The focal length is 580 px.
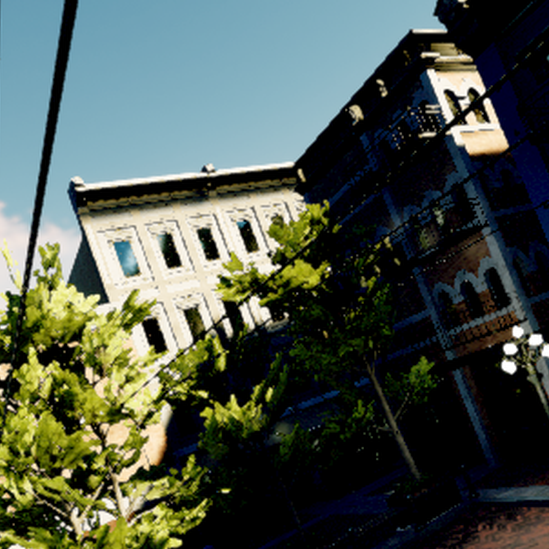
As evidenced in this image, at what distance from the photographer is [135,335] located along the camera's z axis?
68.8 ft

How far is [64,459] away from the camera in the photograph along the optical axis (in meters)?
10.3

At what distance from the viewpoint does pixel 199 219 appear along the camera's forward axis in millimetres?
23558

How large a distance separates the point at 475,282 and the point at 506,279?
1175 mm

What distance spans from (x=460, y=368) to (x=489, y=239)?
4139 millimetres

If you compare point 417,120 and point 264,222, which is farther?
point 264,222

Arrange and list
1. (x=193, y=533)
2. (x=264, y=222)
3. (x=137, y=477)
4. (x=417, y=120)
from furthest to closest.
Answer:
(x=264, y=222) → (x=193, y=533) → (x=417, y=120) → (x=137, y=477)

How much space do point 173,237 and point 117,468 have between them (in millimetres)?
12940

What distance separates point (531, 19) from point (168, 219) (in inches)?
561

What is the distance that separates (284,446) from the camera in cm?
1193

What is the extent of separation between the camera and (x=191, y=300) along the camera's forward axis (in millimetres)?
22193

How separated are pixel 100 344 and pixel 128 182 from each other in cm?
1221

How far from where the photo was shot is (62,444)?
1018 cm

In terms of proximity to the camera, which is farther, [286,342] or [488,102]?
[286,342]

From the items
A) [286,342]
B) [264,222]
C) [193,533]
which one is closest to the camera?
[193,533]

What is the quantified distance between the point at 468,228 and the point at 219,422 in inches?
307

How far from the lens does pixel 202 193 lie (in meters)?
23.9

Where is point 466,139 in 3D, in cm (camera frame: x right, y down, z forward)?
(528, -362, 1594)

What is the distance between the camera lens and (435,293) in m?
17.2

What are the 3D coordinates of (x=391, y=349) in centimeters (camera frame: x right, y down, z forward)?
(408, 264, 1948)

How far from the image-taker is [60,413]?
10622mm

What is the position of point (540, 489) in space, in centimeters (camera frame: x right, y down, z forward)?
(611, 493, 1229)

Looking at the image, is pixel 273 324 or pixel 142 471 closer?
pixel 142 471
